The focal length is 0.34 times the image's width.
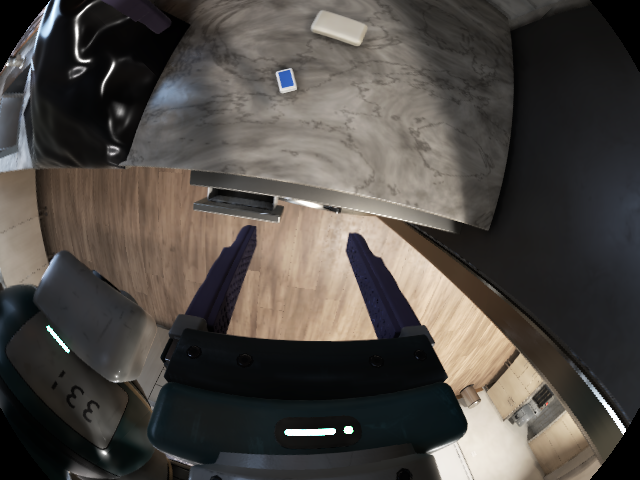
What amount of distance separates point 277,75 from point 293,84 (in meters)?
0.029

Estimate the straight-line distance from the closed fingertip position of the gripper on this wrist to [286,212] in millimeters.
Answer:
1111

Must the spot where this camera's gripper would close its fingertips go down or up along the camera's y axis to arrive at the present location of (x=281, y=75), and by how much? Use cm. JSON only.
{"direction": "up", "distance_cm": 24.0}

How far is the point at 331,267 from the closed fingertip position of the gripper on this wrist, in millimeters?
1249

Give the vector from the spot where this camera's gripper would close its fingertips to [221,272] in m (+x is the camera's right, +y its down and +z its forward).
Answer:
(-0.035, 0.017, -0.068)

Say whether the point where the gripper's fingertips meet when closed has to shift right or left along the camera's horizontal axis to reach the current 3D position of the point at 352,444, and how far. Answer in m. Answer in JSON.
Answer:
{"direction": "right", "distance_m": 0.021}

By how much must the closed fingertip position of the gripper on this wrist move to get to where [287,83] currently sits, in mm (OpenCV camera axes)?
(-34, -227, 90)

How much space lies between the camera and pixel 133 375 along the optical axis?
0.119 meters

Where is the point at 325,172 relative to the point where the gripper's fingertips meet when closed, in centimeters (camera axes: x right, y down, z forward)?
(2.2, -10.3, 15.8)

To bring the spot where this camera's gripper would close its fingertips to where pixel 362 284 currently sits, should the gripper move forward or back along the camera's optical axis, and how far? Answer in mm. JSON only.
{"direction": "back", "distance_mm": 44}

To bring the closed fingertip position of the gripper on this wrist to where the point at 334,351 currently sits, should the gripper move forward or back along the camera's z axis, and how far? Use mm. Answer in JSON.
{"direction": "back", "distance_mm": 111}

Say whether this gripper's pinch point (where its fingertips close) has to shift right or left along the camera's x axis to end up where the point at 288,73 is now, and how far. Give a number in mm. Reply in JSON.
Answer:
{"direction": "left", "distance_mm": 32}

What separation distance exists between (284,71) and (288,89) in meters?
0.031

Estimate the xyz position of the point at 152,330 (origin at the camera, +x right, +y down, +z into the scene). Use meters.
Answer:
(-0.164, 0.089, 0.156)

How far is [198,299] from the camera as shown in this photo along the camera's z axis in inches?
3.16

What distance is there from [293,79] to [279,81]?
0.81 inches

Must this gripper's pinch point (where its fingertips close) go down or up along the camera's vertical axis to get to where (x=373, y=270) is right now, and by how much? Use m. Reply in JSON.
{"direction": "down", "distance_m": 0.018}

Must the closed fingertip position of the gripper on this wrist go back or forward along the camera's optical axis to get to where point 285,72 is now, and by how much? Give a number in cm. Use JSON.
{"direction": "forward", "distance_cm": 8.3}

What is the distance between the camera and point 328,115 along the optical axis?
11.57 inches

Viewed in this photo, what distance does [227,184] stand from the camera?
366 millimetres
